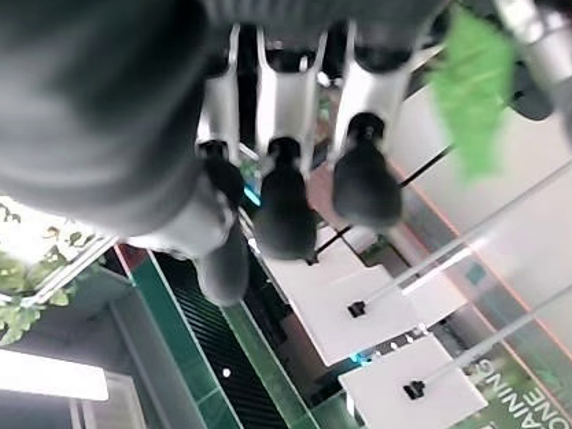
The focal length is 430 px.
Guess how far the point at (136, 233) is from the lens. I need it in m. Digits only.
Answer: 0.081
Is the point at (188, 71) out past 0.04 m from the camera? (yes/no)
Answer: Yes.
The point at (136, 233) is how far from the point at (376, 296), in m? Digits only.
Answer: 1.647
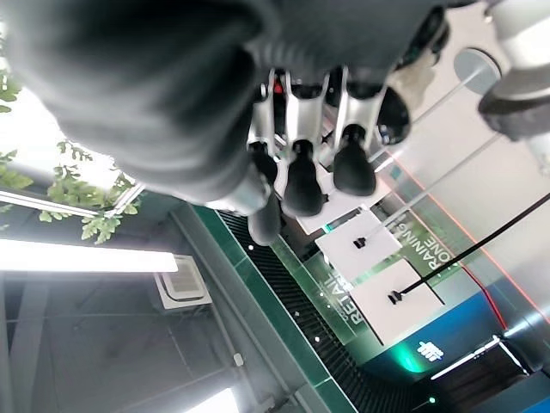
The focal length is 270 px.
Guess how far the point at (153, 144) is from the lens. I need it in m. Digits only.
Answer: 0.063
Is the point at (535, 27) out past 0.07 m from the camera? (yes/no)
Answer: Yes.
The point at (247, 61) is how far from the point at (205, 128), in m? Digits only.
Answer: 0.020
